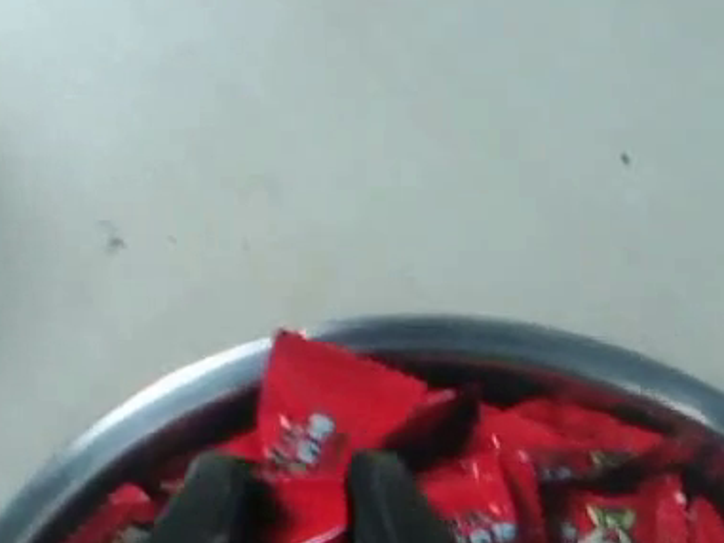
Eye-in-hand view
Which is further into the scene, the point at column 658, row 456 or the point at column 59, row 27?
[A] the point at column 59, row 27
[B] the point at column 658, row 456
A
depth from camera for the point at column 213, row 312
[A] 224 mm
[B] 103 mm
A
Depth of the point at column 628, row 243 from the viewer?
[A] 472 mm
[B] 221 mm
B
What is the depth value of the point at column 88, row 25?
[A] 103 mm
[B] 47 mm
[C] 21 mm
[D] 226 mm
D
